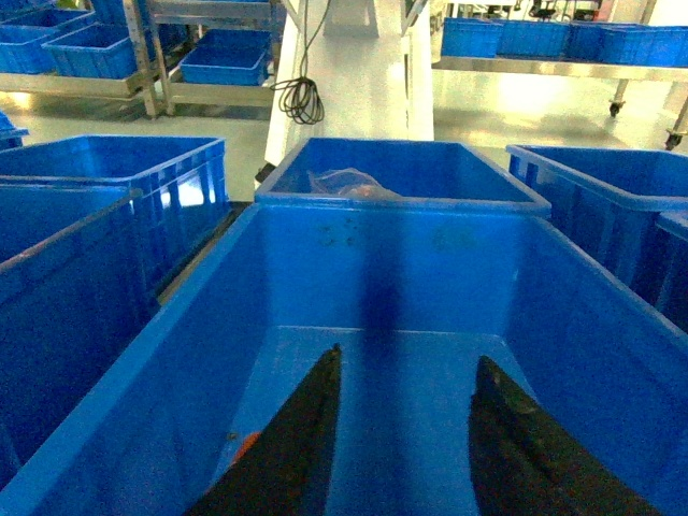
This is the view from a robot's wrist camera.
Operator: Pixel (152, 343) or pixel (604, 271), which one's closer?
Robot: Pixel (152, 343), by the look of it.
Operator: what depth is pixel (128, 426) at
I need it in cm.
Robot: 20.4 centimeters, roughly.
Operator: How far back from the lens is pixel (545, 420)? I need it in cm.
Robot: I'd say 7.6 centimeters.
Operator: Estimate depth: pixel (321, 263). I need it in cm.
Robot: Close to 50.2 centimeters.
Operator: Need depth of pixel (316, 385) from the camera. I need it in cm.
Robot: Around 8.5 centimeters.
Operator: What distance is pixel (384, 452) from the camera at? I need it in cm.
Robot: It's about 37.5 centimeters away.
